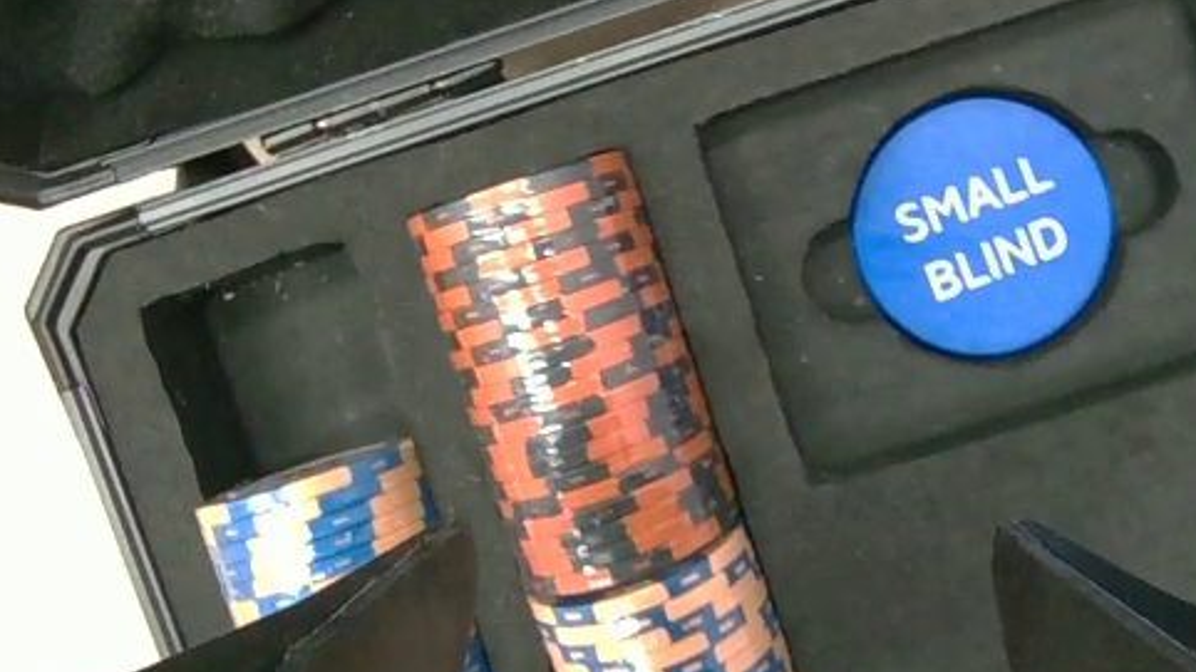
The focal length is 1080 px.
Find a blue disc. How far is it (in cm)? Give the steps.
Location: (983, 224)
Edge pixels: (852, 225), (1115, 225)
Apparent size = 1115 - 852 = 263 px
Real size ~ 4.9 cm
Depth = focal length * real size / apparent size = 1080 * 4.9 / 263 = 20.1 cm
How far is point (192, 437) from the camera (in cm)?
19.3
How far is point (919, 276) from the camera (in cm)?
20.3
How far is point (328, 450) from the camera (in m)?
0.212
